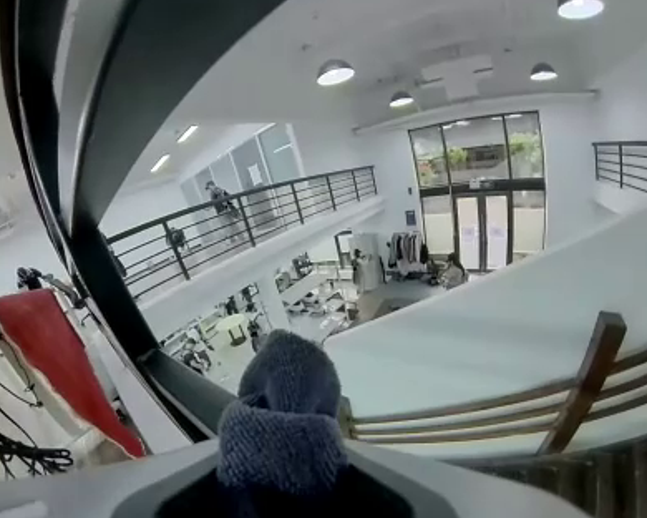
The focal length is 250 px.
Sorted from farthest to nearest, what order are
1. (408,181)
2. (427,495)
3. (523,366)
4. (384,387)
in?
(408,181), (384,387), (523,366), (427,495)

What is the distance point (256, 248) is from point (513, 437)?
3839 mm

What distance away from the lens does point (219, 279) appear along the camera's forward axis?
3164 mm

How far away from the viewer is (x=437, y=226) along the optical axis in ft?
24.619

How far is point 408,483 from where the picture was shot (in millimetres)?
64

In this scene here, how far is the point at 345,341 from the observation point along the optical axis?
7.226ft

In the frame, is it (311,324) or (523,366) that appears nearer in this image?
(523,366)

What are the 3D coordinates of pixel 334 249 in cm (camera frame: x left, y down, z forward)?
(-41.5, -35.7, 970.0)

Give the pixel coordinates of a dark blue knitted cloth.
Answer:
(282, 394)

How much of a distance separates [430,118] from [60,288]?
8.820m

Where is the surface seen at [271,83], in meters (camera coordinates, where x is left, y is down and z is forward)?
(0.854, -3.211, 4.213)

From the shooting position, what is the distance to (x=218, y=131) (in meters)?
5.823

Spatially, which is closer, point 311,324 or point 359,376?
point 359,376

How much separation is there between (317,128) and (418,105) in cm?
269.0

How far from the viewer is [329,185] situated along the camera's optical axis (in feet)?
18.901

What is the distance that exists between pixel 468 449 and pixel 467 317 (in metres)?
1.357

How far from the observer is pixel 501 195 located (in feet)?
20.443

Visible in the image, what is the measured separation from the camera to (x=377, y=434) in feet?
7.745
